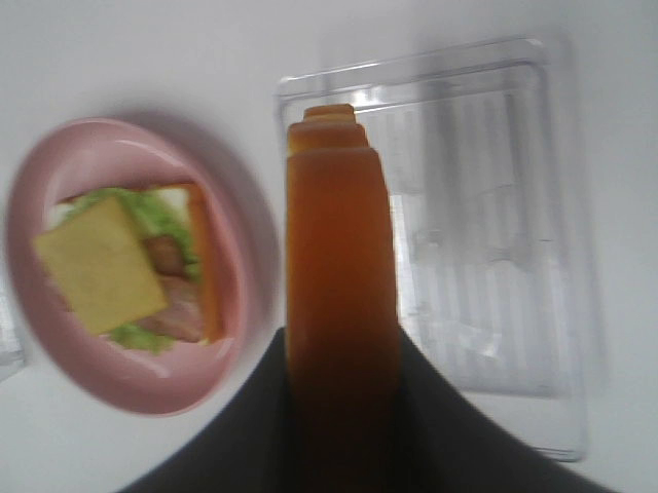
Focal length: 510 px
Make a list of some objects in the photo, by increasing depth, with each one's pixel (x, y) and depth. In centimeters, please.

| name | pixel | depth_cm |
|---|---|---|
| clear plastic object | [471, 141] | 28.6 |
| sandwich | [136, 268] | 33.6 |
| pink bowl | [79, 156] | 37.0 |
| clear plastic object | [11, 355] | 45.1 |

